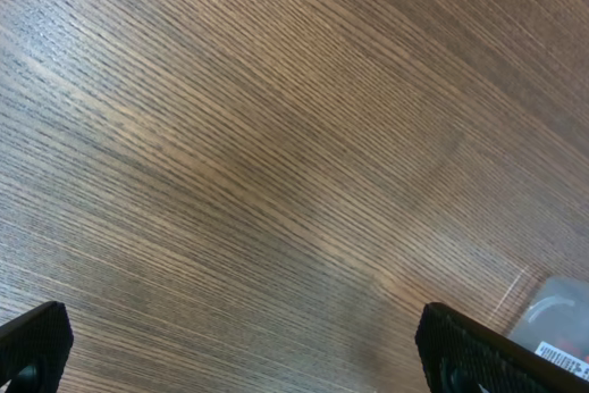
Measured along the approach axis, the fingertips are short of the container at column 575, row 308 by eleven centimetres.
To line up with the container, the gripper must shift right.
